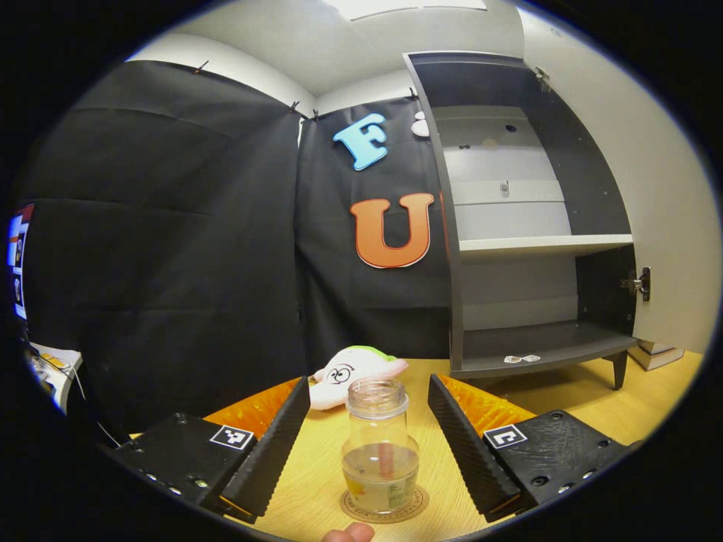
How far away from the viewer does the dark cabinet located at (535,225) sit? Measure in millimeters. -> 490 mm
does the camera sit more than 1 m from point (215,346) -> no
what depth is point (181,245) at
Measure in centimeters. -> 63.2 cm
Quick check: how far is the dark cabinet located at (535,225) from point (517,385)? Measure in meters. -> 0.451 m
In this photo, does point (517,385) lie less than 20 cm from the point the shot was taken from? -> no
